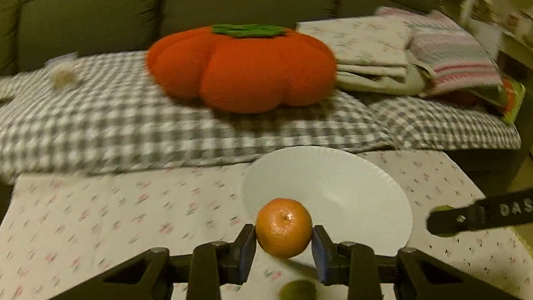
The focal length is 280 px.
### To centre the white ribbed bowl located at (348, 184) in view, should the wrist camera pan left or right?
right

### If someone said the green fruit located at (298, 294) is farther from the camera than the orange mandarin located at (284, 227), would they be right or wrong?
right

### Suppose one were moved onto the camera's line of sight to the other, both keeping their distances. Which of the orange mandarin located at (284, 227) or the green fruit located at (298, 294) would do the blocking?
the orange mandarin

